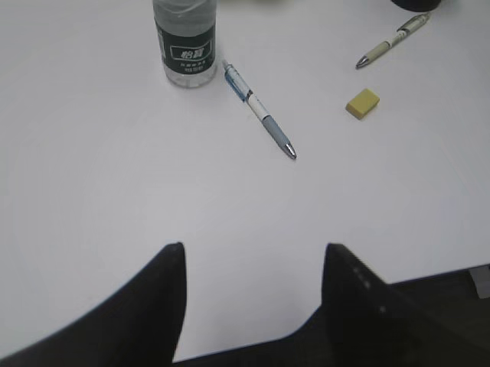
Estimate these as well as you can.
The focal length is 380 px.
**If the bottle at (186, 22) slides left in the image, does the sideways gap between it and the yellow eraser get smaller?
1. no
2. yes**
1

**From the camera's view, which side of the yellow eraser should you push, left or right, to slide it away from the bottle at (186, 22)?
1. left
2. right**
1

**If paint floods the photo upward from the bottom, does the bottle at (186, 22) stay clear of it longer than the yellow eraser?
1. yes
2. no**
1

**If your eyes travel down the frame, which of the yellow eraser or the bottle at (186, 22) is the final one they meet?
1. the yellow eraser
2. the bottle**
1

